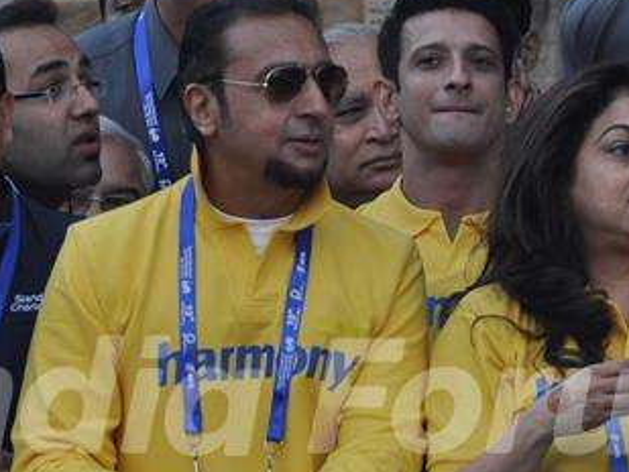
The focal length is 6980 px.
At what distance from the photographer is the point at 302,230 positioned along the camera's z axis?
12868 mm

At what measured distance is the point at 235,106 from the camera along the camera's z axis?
13.0 m

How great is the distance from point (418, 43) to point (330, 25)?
525cm

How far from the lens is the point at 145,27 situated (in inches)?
657

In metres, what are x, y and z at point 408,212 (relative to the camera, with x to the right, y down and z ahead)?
(0.19, -0.05, 14.41)

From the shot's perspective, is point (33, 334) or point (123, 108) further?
point (123, 108)

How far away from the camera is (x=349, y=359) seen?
12.6m

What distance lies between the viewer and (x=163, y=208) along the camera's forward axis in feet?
42.3

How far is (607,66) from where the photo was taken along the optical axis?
13.4 m

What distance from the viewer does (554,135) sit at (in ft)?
43.6

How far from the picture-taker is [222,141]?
1301 cm

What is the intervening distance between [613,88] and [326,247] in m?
0.80

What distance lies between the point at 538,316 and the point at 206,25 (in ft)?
3.13

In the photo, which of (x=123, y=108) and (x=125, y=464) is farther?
(x=123, y=108)

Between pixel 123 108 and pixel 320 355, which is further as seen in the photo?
pixel 123 108

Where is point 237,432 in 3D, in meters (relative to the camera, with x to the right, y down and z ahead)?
(-0.14, 0.35, 12.51)

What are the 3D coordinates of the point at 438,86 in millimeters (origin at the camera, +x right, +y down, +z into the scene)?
(260, -314, 14631)

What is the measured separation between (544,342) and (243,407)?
2.03ft

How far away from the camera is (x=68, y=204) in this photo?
15.7 m

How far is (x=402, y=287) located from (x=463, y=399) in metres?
0.31

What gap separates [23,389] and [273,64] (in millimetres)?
851
